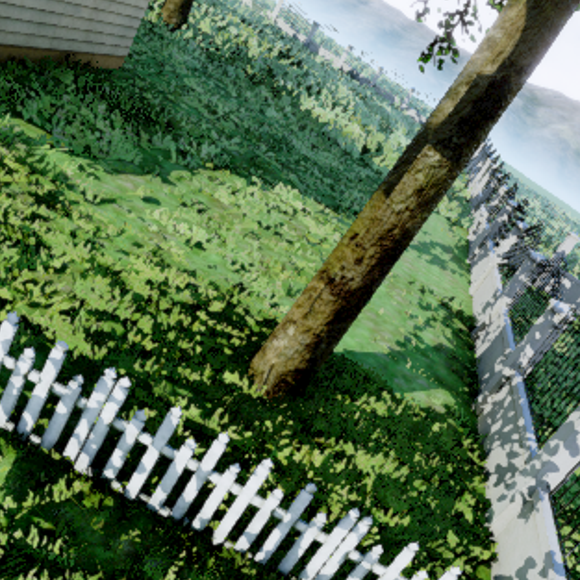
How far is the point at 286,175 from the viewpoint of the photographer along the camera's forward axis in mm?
15964

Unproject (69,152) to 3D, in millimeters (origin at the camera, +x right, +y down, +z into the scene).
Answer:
(-3378, -2178, 10462)

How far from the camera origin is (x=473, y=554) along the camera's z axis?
6557mm

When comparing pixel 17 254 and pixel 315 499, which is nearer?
pixel 315 499

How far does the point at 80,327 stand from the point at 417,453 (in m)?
4.42

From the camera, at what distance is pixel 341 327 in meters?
6.96

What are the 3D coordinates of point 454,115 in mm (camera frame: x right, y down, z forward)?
(1706, -1781, 5893)

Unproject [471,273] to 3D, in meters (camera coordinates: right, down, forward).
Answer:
(5.69, -0.52, 17.70)

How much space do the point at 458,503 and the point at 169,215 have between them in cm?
642

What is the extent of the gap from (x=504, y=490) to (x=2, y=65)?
11.6m

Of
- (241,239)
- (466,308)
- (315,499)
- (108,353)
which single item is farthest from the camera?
(466,308)

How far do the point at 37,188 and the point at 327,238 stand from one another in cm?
596

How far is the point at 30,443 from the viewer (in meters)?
5.41

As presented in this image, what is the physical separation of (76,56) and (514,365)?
1150 cm

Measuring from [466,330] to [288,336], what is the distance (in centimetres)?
739

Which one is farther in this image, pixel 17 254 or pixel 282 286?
pixel 282 286

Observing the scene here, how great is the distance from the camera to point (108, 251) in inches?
337

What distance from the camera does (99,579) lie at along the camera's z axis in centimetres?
474

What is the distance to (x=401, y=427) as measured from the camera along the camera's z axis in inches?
324

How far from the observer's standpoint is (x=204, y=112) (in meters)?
16.8

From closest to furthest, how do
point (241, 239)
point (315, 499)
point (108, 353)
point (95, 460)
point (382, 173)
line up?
point (95, 460), point (315, 499), point (108, 353), point (241, 239), point (382, 173)

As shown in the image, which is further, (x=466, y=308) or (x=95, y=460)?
(x=466, y=308)

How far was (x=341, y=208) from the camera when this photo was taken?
1603 cm
